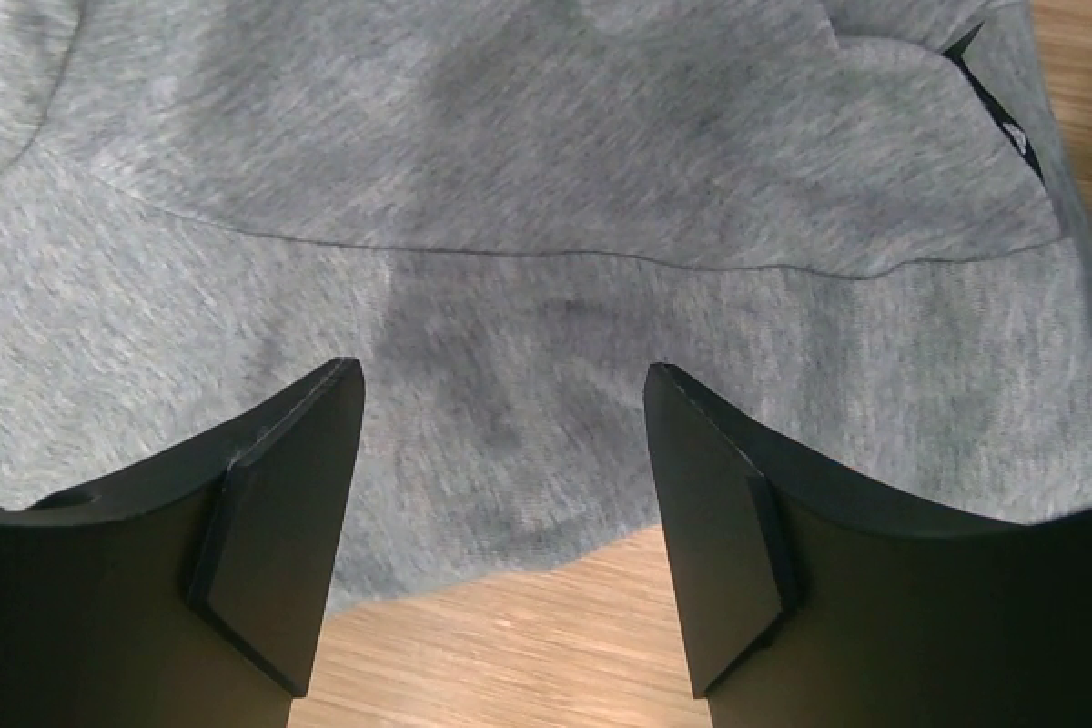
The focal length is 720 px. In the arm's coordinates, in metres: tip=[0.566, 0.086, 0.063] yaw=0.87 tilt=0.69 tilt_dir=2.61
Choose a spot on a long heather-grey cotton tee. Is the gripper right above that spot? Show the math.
Long heather-grey cotton tee: pixel (512, 131)
Spot straight below the gripper: (516, 341)
Error right in the image ≈ -0.003 m
Error up in the image ≈ 0.051 m
Image right, in the arm's axes = (cos(yaw), sin(yaw)) = (cos(0.87), sin(0.87)) = (0.645, 0.764)
Image up, in the arm's axes = (-sin(yaw), cos(yaw)) = (-0.764, 0.645)
Move = error right × image right + error up × image up = -0.003 × (0.645, 0.764) + 0.051 × (-0.764, 0.645) = (-0.041, 0.031) m
Target = tip + move = (0.566, 0.086) + (-0.041, 0.031) = (0.525, 0.117) m
Distance to move = √((-0.041)² + 0.031²) = 0.051 m
Lined up (within 0.02 m)? 0.051 ≥ 0.02, so no
